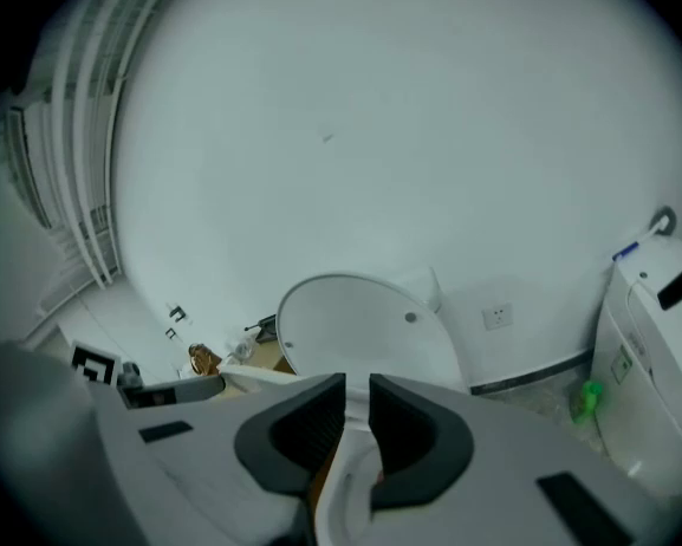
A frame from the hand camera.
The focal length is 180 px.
How far away does the point at (342, 244) sit from the point where this was shot in cm?
Answer: 46.8 centimeters.
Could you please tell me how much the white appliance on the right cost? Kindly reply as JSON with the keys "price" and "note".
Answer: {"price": null, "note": "Sorry, the price can't be told from the photo."}
With the point at (442, 212) as zero, what's the depth of the point at (284, 363) in cm?
Answer: 14.3 centimeters.
I want to know how far the lid located at (354, 326) is from the camera. (in cm)
Answer: 27.2 centimeters.
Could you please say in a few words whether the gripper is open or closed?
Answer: It looks nearly closed.
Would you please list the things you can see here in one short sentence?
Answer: I can see a white rounded lid, a wall socket, a white appliance, a green item on the floor, a black-and-white square marker and a black-fingered gripper.
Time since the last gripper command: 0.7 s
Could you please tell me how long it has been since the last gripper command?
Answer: It has been 0.7 s since the last gripper command.
